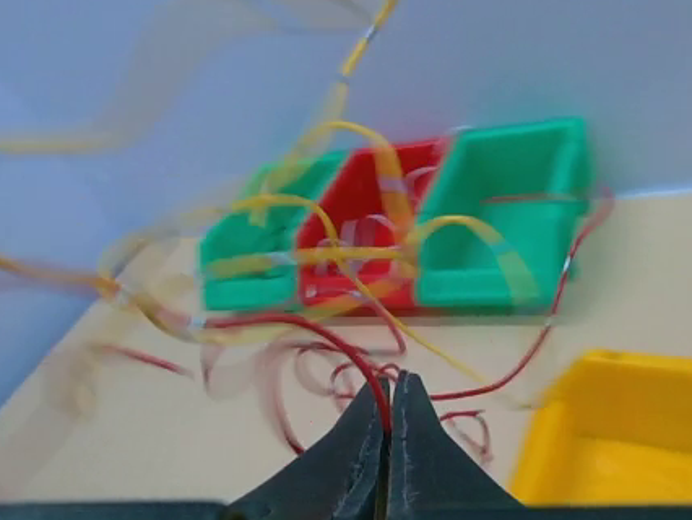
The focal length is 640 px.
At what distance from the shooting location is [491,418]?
17.39 inches

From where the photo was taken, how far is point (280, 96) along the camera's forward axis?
68.1 cm

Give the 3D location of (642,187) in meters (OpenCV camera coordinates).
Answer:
(0.271, -0.067, 0.567)

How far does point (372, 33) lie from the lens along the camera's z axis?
23.18 inches

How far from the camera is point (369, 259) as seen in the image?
621mm

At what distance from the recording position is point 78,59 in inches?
29.91

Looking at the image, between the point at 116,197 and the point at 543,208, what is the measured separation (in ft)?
1.901

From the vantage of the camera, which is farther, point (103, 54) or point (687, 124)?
point (103, 54)

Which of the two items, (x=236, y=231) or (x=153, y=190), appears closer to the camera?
(x=236, y=231)

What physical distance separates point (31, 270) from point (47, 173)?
127 mm

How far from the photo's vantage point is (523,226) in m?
0.592

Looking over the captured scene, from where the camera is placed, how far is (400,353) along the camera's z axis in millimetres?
534

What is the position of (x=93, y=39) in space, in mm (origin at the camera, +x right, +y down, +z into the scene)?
(-267, -233, 733)

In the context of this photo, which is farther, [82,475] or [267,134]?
[267,134]

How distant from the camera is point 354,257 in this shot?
0.626 m

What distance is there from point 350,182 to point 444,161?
11.2 cm

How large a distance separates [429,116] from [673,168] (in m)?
0.228
